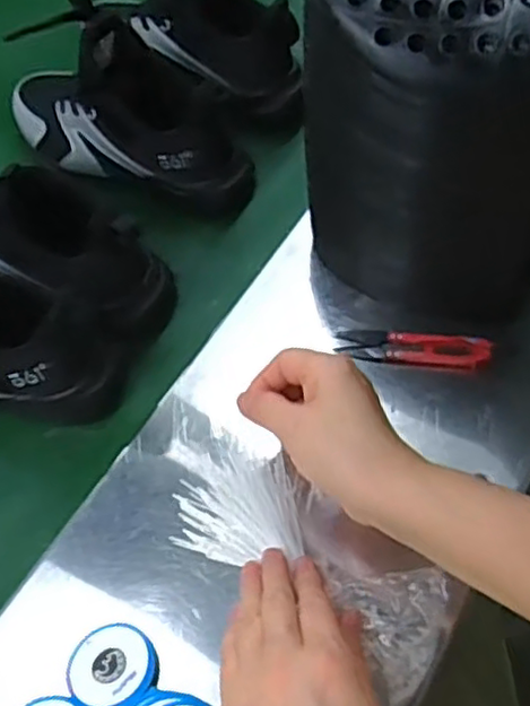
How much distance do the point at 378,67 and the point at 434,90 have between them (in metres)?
0.03

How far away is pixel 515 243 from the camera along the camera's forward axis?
0.45 m

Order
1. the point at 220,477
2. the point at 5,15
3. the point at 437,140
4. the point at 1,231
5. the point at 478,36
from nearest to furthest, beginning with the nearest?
the point at 478,36 < the point at 437,140 < the point at 220,477 < the point at 1,231 < the point at 5,15

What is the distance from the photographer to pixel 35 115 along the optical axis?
64.7 cm

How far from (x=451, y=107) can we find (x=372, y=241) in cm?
11.5

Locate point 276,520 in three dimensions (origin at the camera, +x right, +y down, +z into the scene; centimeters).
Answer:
(0.7, 10.0, 43.9)

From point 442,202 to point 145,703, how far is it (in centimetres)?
33.3

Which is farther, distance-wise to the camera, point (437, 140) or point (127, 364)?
point (127, 364)

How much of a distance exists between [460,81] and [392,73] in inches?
1.42

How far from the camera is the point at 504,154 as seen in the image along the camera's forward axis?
15.95 inches

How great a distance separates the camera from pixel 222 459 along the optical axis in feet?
1.55

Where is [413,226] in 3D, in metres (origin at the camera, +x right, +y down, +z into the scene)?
(0.094, -0.079, 0.470)

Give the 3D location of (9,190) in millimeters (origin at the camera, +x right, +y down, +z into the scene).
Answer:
(-161, -102, 507)

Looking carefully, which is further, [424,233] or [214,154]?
[214,154]

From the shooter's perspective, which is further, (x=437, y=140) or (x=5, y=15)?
(x=5, y=15)

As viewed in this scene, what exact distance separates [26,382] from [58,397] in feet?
0.08

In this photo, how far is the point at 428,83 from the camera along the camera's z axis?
0.39 metres

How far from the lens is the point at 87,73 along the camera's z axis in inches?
22.80

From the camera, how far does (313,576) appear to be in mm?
400

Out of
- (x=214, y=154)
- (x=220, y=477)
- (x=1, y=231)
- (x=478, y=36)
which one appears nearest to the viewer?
(x=478, y=36)

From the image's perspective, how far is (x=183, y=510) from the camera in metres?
0.46

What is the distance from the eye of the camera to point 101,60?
56.9 cm

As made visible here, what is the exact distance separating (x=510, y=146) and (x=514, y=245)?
0.07m
